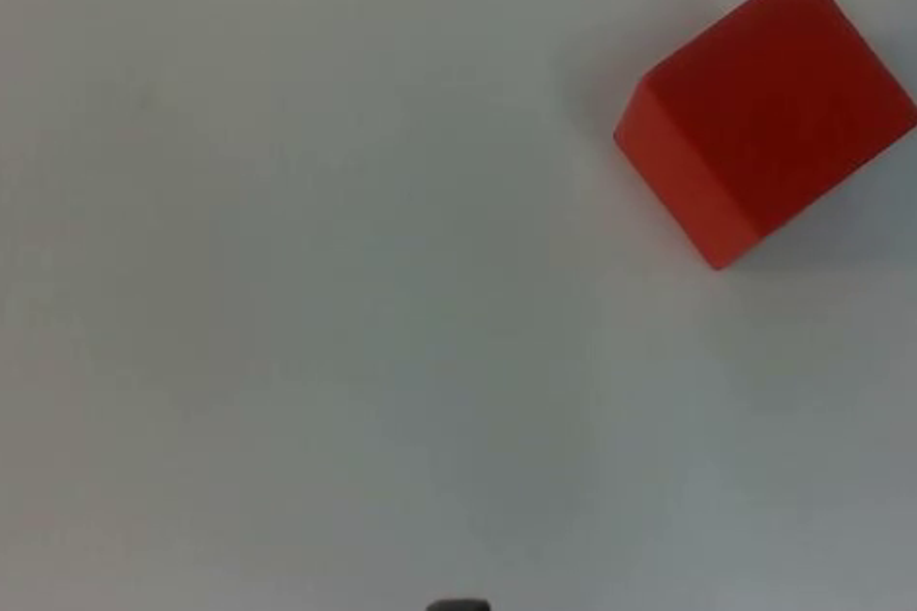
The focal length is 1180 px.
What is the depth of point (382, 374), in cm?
31.5
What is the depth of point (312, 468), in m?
0.311
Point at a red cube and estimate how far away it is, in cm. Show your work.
Position in the image: (765, 111)
Endpoints: (656, 192), (863, 39)
Size in pixels = √((863 - 656)² + (192 - 39)²) = 257 px
Real size ≈ 6.4 cm
Distance from the camera = focal length · real size / size in pixels = 1180 · 6.4 / 257 = 29.4 cm
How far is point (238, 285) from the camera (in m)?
0.316
